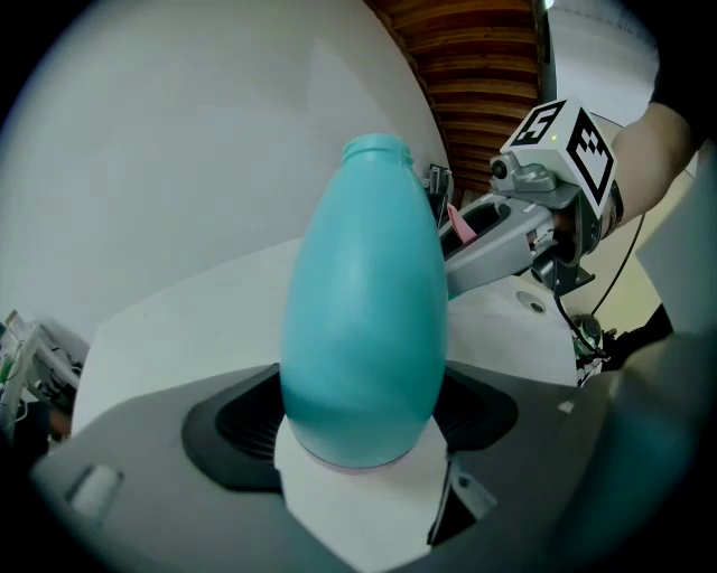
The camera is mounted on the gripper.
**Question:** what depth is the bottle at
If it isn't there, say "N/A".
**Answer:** 2.0 inches

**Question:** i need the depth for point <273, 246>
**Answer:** 15.4 inches

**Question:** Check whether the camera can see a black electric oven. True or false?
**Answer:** False

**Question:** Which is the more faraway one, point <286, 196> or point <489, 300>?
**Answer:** Point <286, 196>

